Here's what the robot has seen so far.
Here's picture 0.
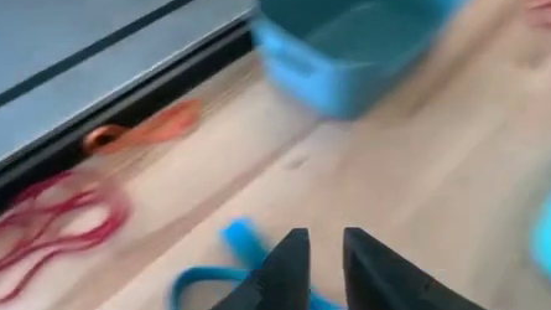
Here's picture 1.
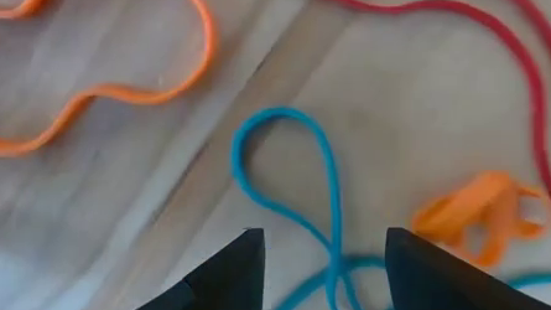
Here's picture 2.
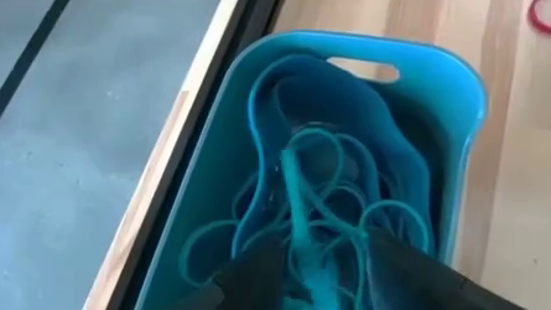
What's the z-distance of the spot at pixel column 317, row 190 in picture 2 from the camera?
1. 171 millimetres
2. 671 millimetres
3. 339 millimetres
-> 1
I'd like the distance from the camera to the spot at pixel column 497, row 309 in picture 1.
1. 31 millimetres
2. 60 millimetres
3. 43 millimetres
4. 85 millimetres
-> 2
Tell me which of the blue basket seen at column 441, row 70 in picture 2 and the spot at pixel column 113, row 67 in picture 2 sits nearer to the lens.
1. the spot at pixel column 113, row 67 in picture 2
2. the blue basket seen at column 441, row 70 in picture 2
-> 2
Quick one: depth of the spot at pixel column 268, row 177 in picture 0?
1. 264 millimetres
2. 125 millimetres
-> 1
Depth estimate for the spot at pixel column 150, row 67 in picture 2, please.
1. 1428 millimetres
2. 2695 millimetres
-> 1
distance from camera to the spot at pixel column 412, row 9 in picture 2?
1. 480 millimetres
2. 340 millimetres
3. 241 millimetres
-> 3
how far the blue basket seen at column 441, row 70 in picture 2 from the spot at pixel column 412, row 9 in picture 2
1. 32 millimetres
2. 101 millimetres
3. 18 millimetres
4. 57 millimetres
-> 2
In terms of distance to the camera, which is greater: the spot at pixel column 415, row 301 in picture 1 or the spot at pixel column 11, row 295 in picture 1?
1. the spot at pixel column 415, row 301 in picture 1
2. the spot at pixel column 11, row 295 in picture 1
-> 2
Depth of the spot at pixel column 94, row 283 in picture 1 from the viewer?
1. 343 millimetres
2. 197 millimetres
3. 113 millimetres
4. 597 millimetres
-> 3
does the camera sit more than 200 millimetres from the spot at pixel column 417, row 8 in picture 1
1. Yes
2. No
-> 2
